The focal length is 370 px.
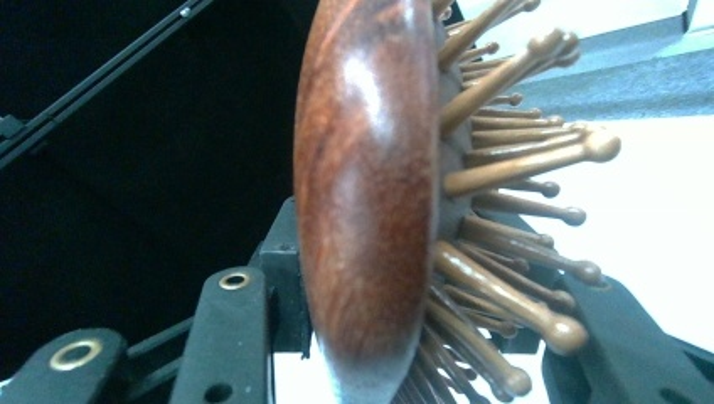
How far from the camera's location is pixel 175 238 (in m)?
1.14

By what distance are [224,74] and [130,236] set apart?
566mm

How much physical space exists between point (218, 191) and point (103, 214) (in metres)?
0.32

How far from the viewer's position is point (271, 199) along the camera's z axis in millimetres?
1330

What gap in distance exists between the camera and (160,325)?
113.6 cm

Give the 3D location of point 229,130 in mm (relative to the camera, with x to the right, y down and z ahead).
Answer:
(-414, -233, 1196)

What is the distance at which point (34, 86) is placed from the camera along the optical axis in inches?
33.86

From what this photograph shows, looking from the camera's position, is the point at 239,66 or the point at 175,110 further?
the point at 239,66

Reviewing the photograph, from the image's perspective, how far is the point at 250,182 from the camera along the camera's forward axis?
4.165 feet

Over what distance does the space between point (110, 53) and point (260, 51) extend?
0.43 metres

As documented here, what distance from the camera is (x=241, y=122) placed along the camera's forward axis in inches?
47.84

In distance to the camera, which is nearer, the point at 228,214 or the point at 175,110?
the point at 175,110

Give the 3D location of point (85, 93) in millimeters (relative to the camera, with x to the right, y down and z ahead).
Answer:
(-685, -273, 916)

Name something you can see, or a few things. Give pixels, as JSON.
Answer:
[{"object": "hairbrush", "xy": [366, 201]}]

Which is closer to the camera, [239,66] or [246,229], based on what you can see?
[239,66]

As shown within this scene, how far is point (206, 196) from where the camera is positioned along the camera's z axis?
118.1 cm

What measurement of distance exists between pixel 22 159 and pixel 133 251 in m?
0.35

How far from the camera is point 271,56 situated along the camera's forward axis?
1244 mm
